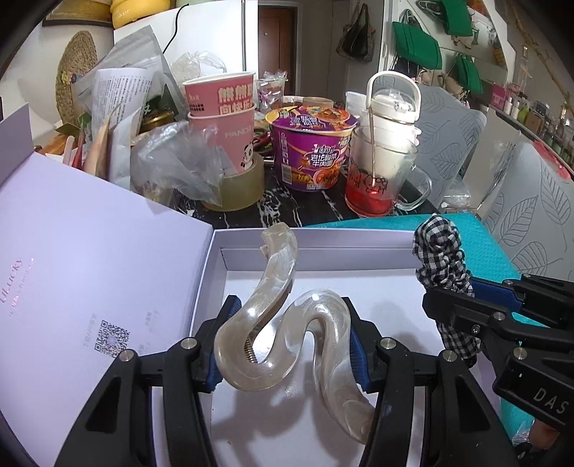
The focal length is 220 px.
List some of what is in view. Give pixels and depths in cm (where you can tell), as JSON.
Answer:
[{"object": "open box", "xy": [323, 264], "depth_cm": 20.3}, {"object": "cluttered desk", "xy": [316, 212], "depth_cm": 29.1}, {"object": "lilac lid", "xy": [90, 273]}]

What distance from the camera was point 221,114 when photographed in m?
0.199

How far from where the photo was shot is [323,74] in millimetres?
2195

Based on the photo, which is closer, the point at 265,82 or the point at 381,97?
the point at 381,97

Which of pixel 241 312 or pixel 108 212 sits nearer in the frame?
pixel 241 312

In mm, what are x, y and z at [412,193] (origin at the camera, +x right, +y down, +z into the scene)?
(229, -89, 342)

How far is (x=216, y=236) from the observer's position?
173 mm

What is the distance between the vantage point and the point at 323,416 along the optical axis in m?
0.125

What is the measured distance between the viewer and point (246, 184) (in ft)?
0.920

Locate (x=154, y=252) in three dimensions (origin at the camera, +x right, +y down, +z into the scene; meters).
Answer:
(-0.088, 0.006, 0.128)

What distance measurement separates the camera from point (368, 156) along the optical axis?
22.1 centimetres

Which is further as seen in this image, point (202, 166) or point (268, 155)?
point (268, 155)

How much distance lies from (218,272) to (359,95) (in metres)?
0.429

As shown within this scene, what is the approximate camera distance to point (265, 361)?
0.080 m

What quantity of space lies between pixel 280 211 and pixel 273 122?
122 millimetres

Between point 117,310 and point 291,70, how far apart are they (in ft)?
12.522

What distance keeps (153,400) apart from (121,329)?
42mm

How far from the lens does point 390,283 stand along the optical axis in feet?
0.664
